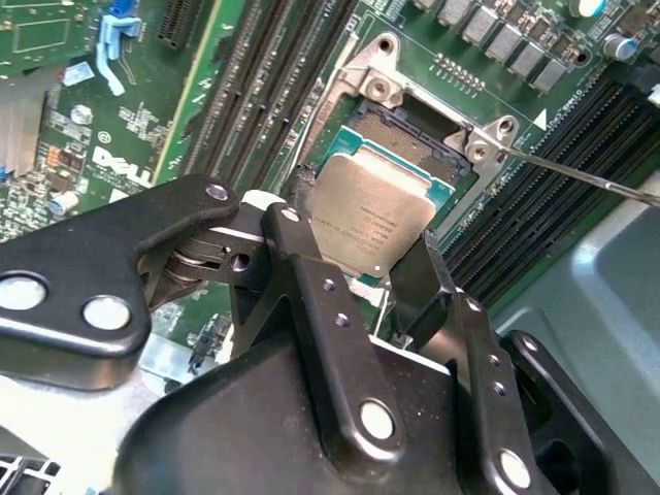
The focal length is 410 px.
the spot at pixel column 570, row 80 camera range: 147 mm
lens-to-spot at pixel column 447, row 239 distance: 186 mm
distance between the spot at pixel column 642, row 43 and the spot at pixel column 295, row 69: 119 mm
the spot at pixel column 425, row 396 camera distance: 80 mm
Euclidean distance the spot at pixel column 56, row 110 to the spot at pixel column 270, row 365: 159 mm
the spot at pixel column 270, row 365 distance to camera: 68 mm
the spot at pixel column 295, row 69 depth: 148 mm
the spot at pixel column 570, row 80–the spot at pixel column 447, row 239 distance: 77 mm
